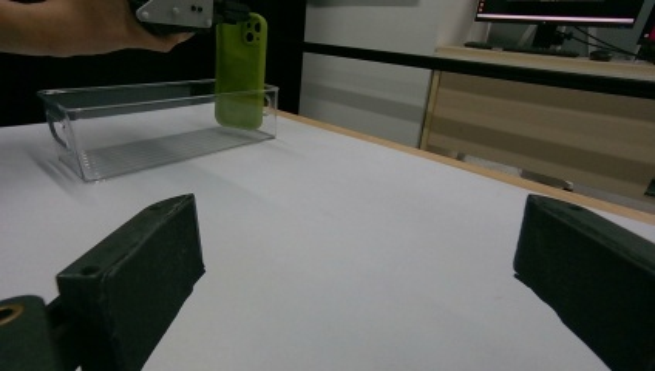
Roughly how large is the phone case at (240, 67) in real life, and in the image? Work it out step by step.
Physical span ≈ 14.0 cm
Edges: (239, 127), (242, 22)
Apparent span = √((242 - 239)² + (127 - 22)²) = 105 px
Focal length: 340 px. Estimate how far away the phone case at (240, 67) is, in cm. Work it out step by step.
Depth = focal length · physical span / apparent span = 340 · 14.0 / 105 = 45.3 cm
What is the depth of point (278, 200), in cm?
33.1
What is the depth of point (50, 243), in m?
0.24
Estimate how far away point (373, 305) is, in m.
0.21
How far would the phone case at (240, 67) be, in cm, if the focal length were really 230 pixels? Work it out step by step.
Depth = focal length · physical span / apparent span = 230 · 14.0 / 105 = 30.7 cm
